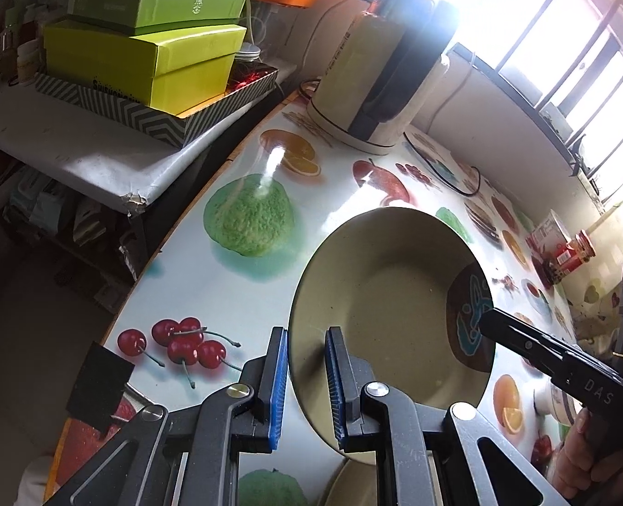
Prompt: Tell me if point 188,146 is beyond 0.3 meters from the camera. Yes or no?
Response: no

Prompt: From the viewpoint of this shot, is point 346,81 under 0.2 meters away? Yes or no?
Response: no

Prompt: Less than 0.2 meters between the lens and point 274,204? Yes or no?
Response: no

Prompt: How much extra distance from the camera does point 374,159 have compared with point 188,65?
Response: 0.145 meters

Prompt: how far away is point 155,377 from point 374,159
Response: 0.354 meters

Prompt: Estimate depth: point 155,377.
Response: 0.136 meters

